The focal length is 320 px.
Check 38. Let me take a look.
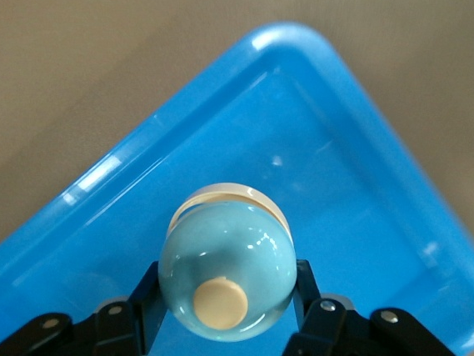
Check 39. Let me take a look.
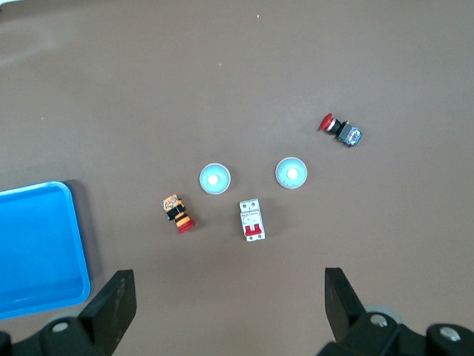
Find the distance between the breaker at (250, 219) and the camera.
About 24.1 in from the camera.

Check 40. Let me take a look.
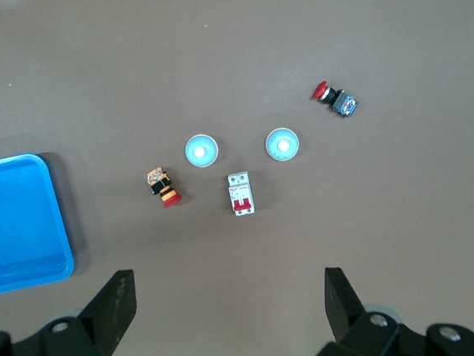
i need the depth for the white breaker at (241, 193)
About 23.1 in.

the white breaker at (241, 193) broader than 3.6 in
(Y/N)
N.

